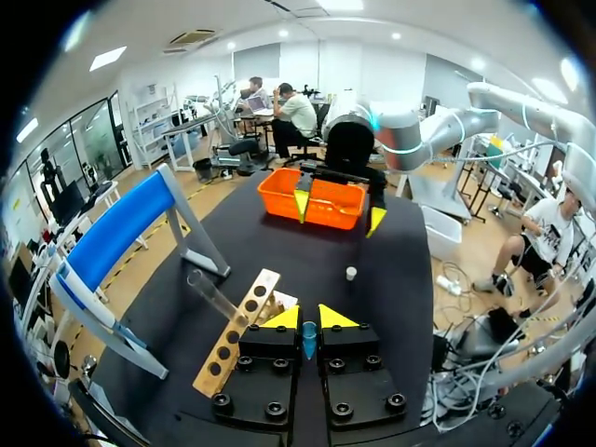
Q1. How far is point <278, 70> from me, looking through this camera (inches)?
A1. Somewhere near 158.1 in.

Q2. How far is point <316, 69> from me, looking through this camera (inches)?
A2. Somewhere near 146.8 in.

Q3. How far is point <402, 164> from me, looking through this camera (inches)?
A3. Somewhere near 16.0 in.

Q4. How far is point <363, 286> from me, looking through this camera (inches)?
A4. Somewhere near 16.4 in.

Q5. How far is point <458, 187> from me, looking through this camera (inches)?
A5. Somewhere near 97.3 in.

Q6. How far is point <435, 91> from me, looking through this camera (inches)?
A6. Somewhere near 124.2 in.

